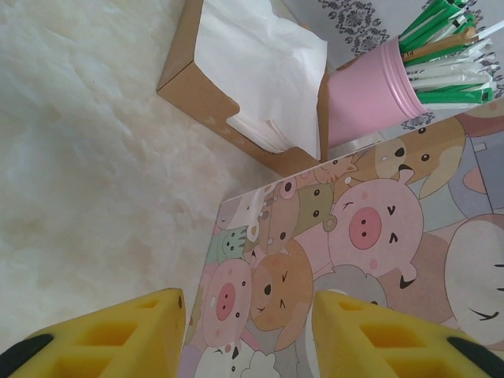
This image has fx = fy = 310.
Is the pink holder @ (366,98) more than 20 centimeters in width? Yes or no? No.
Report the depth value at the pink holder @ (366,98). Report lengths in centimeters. 40.1 centimeters.
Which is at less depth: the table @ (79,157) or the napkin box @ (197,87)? The table.
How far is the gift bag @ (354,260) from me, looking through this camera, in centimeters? 17.6 centimeters.
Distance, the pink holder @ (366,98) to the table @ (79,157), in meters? 0.343 meters.
